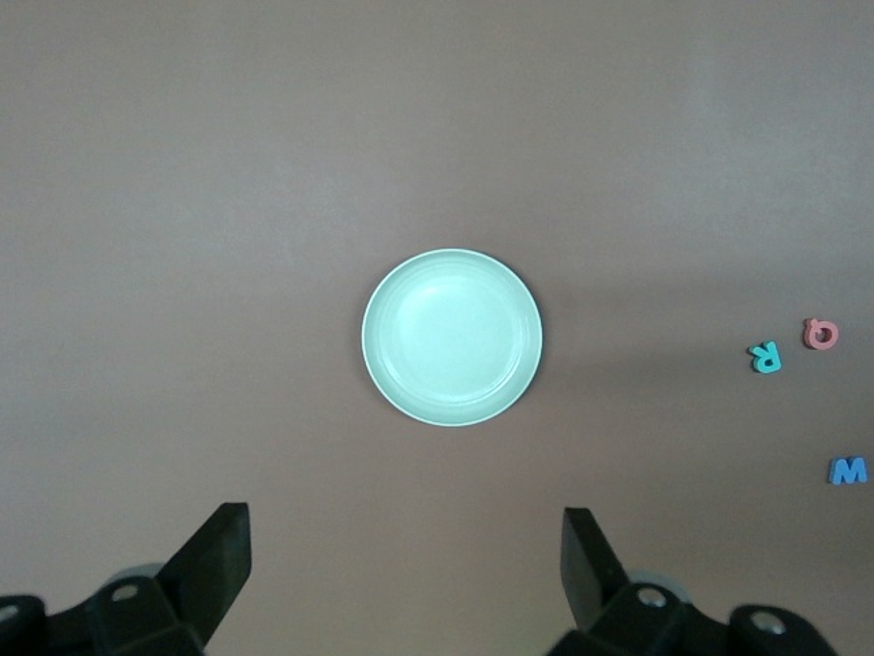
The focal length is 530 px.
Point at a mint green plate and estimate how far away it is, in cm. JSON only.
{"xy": [451, 331], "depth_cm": 60.6}
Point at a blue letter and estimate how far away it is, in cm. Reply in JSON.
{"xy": [848, 470], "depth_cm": 61.5}
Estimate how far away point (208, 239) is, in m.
0.603
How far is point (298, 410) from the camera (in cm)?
63.1
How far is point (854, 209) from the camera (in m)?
0.575
